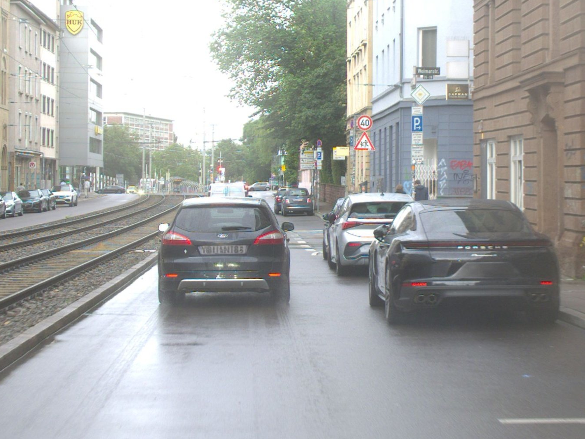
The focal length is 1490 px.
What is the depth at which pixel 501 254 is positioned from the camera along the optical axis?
53.0 feet

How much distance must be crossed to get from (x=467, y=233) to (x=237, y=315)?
3.72 metres

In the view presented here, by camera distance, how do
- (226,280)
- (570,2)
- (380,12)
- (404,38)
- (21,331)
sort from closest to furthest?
1. (21,331)
2. (226,280)
3. (570,2)
4. (404,38)
5. (380,12)

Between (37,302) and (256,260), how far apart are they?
313 centimetres

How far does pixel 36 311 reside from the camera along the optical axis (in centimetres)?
1834

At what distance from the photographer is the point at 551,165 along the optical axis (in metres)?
29.6

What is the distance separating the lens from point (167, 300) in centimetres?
1928

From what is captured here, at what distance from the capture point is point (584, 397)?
11.1m

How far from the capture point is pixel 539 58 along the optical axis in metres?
31.1

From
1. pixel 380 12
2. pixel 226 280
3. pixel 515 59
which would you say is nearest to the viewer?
pixel 226 280

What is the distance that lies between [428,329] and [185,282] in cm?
415

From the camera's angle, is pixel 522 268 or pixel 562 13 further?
pixel 562 13

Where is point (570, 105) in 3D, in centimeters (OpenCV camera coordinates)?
(508, -207, 2731)

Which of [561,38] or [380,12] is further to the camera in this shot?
[380,12]

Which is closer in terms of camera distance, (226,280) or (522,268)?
(522,268)

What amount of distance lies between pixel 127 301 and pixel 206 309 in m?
1.69

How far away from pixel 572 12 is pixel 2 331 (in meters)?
15.7

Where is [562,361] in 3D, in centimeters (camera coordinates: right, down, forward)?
(241, 125, 1331)

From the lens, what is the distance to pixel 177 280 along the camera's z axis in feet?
63.3

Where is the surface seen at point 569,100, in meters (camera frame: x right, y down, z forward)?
(5.07, -2.15, 27.34)

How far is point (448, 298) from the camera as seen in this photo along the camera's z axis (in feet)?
53.3

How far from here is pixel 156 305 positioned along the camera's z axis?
19777 millimetres

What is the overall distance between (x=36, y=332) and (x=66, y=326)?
1075 millimetres
